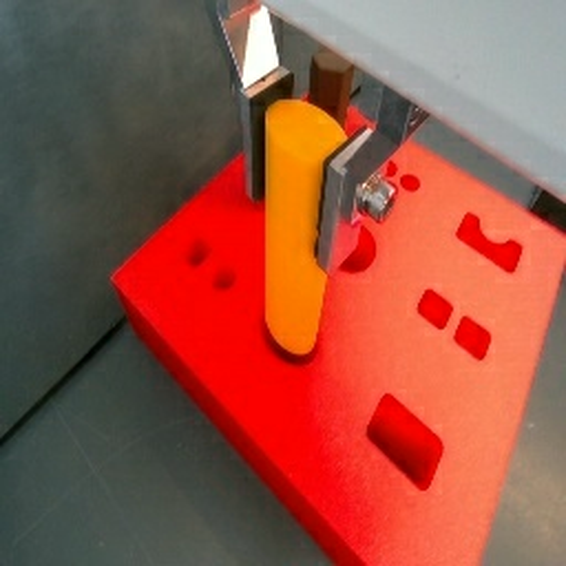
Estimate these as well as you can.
What's the camera's distance to pixel (332, 200), in inches? Roughly is fine. Number only.

4

what is distance of pixel (392, 60) to the camera
In inches, please. Roughly is fine. Number only.

3

Of pixel (346, 246) and pixel (122, 23), which is a longer way from the camera?

pixel (122, 23)

